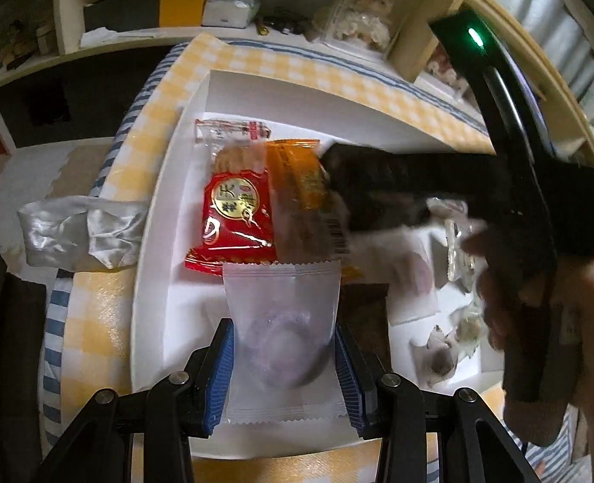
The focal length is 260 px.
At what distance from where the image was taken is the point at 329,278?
0.382ft

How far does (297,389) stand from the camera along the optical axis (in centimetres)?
11.0

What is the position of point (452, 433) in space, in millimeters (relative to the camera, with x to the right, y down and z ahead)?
(47, 55, 56)

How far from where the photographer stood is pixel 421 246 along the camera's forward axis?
24.9 centimetres

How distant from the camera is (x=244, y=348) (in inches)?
4.42

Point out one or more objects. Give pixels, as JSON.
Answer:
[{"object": "clear pouch", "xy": [281, 330]}]

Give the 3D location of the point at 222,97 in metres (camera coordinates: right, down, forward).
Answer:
(-0.068, -0.138, 0.227)

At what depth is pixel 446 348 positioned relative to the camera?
20.6 cm

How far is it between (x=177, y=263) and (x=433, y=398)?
174 mm

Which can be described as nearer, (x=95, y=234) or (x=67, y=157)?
(x=95, y=234)

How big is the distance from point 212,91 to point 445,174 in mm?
216

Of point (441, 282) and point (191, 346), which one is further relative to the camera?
point (441, 282)

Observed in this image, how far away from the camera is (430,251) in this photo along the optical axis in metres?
0.25

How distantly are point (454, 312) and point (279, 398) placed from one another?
20.6 centimetres

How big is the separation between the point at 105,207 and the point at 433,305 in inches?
11.06

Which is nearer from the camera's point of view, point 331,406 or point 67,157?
point 331,406

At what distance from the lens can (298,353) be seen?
11.2 centimetres

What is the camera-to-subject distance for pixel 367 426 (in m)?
0.07
